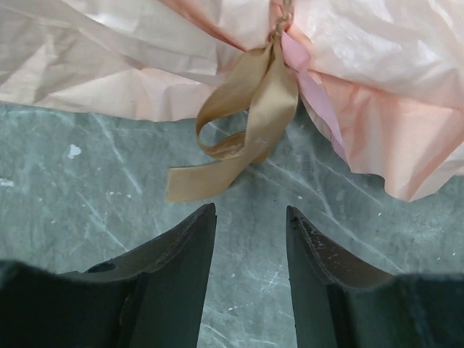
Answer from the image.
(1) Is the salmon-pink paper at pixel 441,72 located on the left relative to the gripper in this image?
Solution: No
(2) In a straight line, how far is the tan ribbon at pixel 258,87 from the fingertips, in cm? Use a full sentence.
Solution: The tan ribbon at pixel 258,87 sits 7 cm from the gripper's fingertips.
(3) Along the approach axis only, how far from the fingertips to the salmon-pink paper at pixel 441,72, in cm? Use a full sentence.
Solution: In the pointing direction, the distance still to close between the jaws and the salmon-pink paper at pixel 441,72 is 7 cm.
